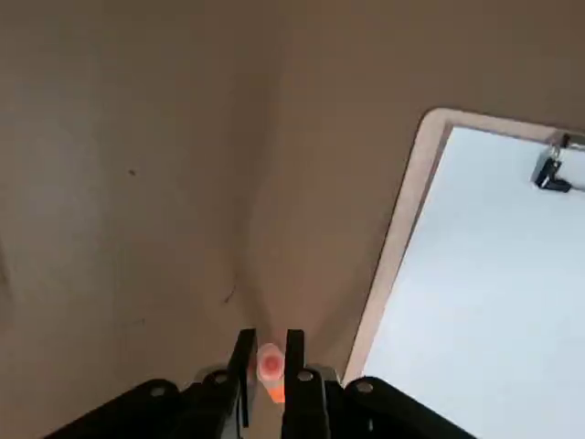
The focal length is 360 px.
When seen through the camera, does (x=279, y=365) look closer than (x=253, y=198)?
Yes

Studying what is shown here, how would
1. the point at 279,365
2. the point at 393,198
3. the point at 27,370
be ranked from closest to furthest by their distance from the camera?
the point at 279,365 → the point at 393,198 → the point at 27,370

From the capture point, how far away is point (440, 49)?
167 millimetres

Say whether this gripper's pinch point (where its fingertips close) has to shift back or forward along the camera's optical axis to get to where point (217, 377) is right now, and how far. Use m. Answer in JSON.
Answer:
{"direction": "back", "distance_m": 0.047}

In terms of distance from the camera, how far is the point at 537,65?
0.543 feet

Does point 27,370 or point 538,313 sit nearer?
point 538,313

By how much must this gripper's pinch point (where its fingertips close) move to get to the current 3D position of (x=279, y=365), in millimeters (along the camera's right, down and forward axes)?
(2, 14, 12)

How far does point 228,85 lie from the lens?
184 mm

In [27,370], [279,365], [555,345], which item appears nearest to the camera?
[279,365]

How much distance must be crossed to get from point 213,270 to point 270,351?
7.8cm

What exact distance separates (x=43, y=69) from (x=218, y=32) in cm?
10.0

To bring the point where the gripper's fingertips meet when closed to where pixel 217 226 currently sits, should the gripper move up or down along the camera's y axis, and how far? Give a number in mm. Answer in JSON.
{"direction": "up", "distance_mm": 51}

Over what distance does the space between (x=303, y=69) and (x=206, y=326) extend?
0.18 m

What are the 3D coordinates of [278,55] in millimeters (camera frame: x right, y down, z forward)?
(-8, -83, 176)

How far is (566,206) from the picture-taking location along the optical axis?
0.19 m

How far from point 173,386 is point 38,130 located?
180 mm

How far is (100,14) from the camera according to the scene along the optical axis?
176 millimetres

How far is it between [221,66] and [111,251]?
13.9 cm

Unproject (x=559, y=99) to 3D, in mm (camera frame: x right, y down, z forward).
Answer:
(129, -59, 170)

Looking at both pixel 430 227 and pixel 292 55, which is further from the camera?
pixel 430 227

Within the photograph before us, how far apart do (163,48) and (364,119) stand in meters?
0.11

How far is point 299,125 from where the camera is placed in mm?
188

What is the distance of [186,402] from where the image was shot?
102 millimetres

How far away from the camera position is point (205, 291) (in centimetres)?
23.7

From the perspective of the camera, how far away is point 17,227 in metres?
0.23

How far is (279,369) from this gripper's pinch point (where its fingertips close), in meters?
0.02

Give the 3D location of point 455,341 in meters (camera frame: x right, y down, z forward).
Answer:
(0.107, 0.079, 0.232)
